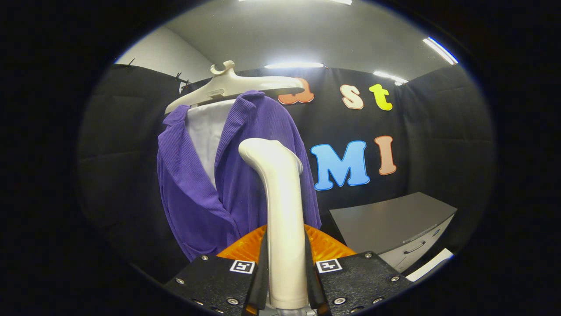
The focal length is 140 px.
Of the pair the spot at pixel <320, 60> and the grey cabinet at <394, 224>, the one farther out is the spot at pixel <320, 60>.
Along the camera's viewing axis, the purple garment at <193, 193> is 224 millimeters out.
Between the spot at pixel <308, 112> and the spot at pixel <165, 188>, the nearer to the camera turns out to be the spot at pixel <165, 188>.
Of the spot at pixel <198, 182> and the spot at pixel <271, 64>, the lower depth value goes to the spot at pixel <198, 182>.
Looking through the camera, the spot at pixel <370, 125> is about 849 millimeters away.
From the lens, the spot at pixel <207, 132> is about 260 millimeters away.
